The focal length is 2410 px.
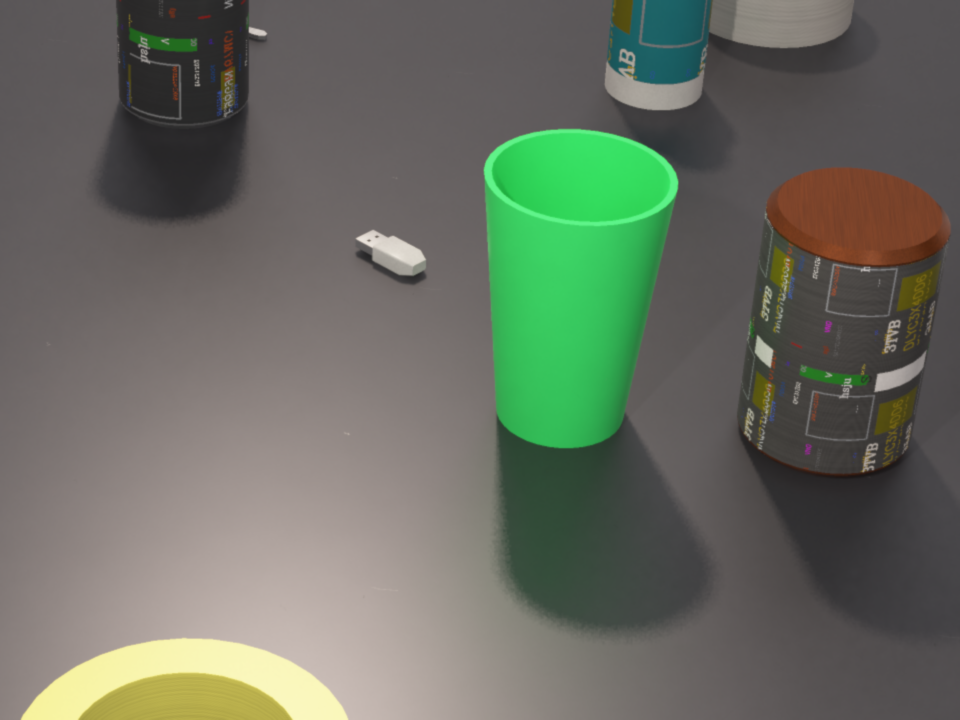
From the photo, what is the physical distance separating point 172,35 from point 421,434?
0.29 meters

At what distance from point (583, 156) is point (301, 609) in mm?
228

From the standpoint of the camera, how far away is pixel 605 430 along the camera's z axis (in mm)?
1010

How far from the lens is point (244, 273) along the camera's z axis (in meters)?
1.11

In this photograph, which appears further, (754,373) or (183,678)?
(754,373)

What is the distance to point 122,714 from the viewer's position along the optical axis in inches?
31.73

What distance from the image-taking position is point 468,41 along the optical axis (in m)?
1.32

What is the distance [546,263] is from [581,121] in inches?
12.28

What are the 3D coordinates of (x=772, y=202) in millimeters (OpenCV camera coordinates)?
(118, -63, 970)

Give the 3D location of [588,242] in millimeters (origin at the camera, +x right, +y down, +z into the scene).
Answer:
(42, -46, 939)

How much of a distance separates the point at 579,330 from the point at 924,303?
0.14 meters

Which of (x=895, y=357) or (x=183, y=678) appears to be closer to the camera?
(x=183, y=678)

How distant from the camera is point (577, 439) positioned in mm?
1005

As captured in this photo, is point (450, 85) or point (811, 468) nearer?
point (811, 468)

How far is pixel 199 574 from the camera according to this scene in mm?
925

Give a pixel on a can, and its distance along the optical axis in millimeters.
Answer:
(841, 320), 953 millimeters

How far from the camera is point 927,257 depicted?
0.95m

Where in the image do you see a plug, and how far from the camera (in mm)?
(392, 253), 1112 mm

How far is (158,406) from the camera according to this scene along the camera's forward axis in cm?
101.5
